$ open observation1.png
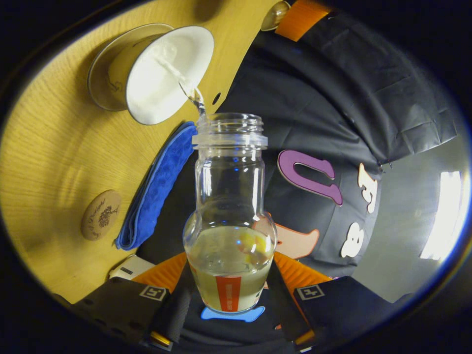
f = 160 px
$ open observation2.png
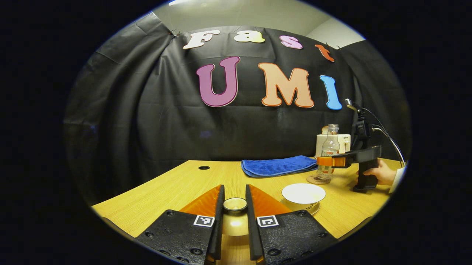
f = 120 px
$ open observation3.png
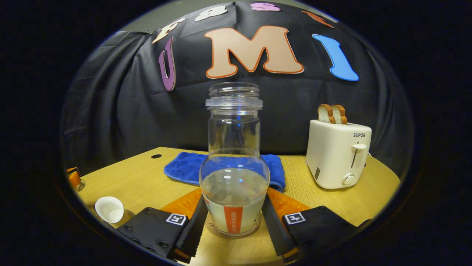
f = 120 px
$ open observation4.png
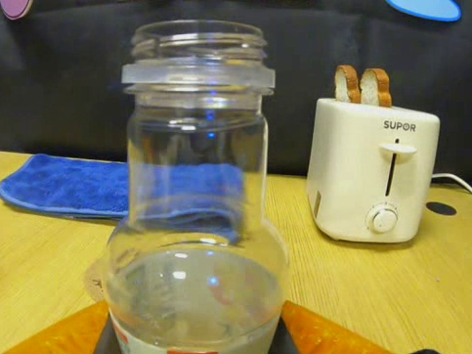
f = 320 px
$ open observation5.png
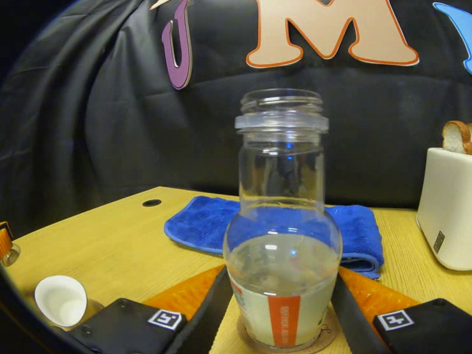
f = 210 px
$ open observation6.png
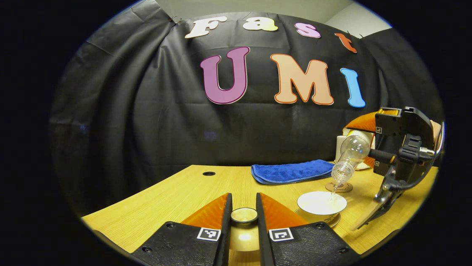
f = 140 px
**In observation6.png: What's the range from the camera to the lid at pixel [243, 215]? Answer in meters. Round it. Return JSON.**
{"estimate_m": 0.10}

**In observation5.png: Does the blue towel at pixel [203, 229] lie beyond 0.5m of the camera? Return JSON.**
{"estimate": false}

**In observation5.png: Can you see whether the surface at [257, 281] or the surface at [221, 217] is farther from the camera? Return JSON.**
{"estimate": "surface at [221, 217]"}

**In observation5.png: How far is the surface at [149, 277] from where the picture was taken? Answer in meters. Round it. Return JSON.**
{"estimate_m": 0.22}

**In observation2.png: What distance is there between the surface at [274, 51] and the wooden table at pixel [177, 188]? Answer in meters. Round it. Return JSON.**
{"estimate_m": 1.03}

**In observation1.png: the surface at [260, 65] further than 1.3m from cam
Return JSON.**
{"estimate": false}

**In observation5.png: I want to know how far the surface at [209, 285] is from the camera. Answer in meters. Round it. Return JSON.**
{"estimate_m": 0.11}

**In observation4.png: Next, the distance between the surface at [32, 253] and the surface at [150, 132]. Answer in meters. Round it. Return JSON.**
{"estimate_m": 0.26}

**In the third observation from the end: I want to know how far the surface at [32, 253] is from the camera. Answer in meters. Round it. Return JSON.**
{"estimate_m": 0.24}

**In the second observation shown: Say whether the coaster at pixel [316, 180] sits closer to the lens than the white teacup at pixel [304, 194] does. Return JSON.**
{"estimate": false}

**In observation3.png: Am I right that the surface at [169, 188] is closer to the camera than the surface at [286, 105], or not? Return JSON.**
{"estimate": true}

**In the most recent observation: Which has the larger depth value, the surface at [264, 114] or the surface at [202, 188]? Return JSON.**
{"estimate": "surface at [264, 114]"}

